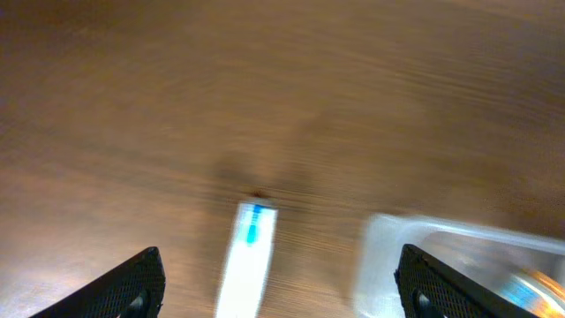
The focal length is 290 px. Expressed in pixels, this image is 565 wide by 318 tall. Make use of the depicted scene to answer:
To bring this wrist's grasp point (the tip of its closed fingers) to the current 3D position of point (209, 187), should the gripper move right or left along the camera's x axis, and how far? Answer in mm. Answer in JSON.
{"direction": "left", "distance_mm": 74}

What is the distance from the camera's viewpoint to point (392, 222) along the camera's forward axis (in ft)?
0.986

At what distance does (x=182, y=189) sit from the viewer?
11.50 inches

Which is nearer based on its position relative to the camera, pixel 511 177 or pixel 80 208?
pixel 80 208

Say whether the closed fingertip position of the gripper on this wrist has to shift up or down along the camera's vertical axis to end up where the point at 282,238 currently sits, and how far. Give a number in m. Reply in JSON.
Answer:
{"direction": "down", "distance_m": 0.047}

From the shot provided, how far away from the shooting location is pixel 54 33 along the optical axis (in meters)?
0.294

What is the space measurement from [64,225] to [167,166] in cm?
11.8

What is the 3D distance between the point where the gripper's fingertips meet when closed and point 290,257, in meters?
0.209

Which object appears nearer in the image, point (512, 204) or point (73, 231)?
point (73, 231)

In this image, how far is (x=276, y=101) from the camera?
0.990 feet

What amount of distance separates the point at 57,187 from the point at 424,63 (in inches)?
15.97

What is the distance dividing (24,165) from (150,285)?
29.9 cm

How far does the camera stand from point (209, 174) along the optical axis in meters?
0.294

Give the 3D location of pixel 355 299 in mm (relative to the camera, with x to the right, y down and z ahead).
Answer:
(74, 144, 295)

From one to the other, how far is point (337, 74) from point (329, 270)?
206 mm

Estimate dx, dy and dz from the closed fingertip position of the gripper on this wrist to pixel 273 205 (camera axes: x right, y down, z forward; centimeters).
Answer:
(-1.0, 1.3, 20.1)

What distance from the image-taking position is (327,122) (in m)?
0.303

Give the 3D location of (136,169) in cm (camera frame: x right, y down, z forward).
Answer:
(-15.0, 0.9, 29.1)

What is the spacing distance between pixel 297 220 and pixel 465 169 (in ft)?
0.626

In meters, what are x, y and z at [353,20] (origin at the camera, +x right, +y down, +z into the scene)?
(0.076, -0.152, 0.311)

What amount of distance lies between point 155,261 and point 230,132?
21.6cm

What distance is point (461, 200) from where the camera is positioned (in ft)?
1.003

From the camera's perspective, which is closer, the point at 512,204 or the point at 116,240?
the point at 116,240

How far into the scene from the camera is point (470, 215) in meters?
0.305

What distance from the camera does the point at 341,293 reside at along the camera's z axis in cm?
29.4
